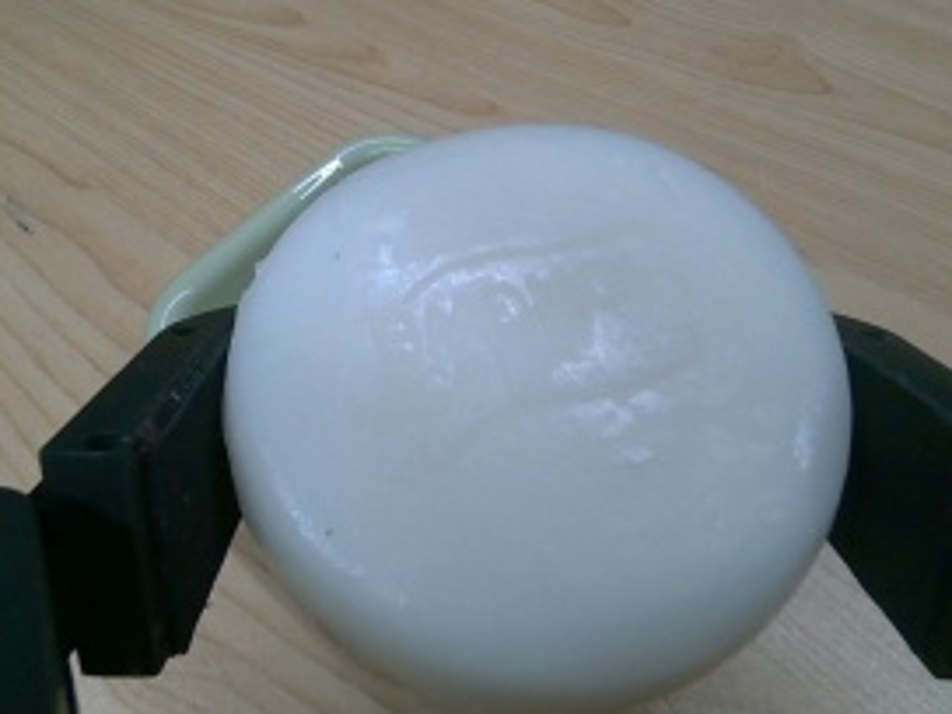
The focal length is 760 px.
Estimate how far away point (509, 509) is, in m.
0.07
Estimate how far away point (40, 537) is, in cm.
6.3
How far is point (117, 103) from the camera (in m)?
0.25
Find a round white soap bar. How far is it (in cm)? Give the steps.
Pixel: (540, 407)
Endpoints: (246, 518), (830, 323)
Apparent size = √((830 − 246)² + (518 − 323)²) = 616 px
Physical size ≈ 6.3 cm
Depth = focal length × physical size / apparent size = 760 × 6.3 / 616 = 7.8 cm
